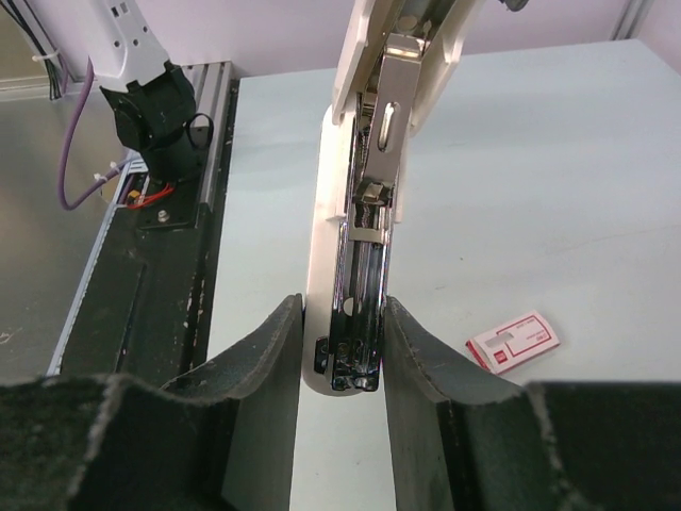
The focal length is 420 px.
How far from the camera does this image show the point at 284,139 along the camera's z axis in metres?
0.602

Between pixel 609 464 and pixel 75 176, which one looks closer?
pixel 609 464

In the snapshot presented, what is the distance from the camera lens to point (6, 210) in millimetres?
539

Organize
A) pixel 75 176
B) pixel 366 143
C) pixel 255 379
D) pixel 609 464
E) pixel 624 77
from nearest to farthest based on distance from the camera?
pixel 609 464, pixel 255 379, pixel 366 143, pixel 75 176, pixel 624 77

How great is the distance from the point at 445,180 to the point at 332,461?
1.163 feet

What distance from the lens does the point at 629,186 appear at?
0.502 meters

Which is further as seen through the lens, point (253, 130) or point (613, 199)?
point (253, 130)

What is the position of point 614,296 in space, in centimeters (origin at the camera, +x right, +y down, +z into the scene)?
(26.7, 3.8, 40.9)

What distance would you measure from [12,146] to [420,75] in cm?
74.4

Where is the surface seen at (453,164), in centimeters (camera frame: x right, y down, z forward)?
(14.2, -12.3, 54.6)

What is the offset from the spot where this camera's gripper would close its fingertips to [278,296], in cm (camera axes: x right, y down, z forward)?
(-6.8, 2.3, 28.4)

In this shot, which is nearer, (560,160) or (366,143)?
(366,143)

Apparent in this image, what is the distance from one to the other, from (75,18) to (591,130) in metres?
0.624

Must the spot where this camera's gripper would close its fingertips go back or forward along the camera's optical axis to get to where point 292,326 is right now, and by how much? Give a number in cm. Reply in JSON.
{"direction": "back", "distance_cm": 3.7}

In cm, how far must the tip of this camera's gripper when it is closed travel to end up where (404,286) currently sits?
28.9

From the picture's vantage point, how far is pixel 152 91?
43.4 centimetres

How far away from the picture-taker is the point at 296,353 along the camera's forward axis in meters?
0.092

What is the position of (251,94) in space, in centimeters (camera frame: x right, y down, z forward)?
(-15.5, -27.2, 68.8)

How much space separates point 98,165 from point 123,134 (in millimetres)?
161

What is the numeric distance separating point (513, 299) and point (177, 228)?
38.6 cm

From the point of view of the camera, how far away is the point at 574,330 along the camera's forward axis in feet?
1.278

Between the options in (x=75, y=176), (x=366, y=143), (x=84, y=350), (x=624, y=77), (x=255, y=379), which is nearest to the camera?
(x=255, y=379)

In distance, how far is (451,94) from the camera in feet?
2.126

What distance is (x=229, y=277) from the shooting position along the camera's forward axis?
0.453 m

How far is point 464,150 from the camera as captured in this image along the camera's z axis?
56.2 cm

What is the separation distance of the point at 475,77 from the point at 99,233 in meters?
0.601

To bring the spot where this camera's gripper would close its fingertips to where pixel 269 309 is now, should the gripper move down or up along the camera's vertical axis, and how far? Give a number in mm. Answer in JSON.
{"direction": "down", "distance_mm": 35}
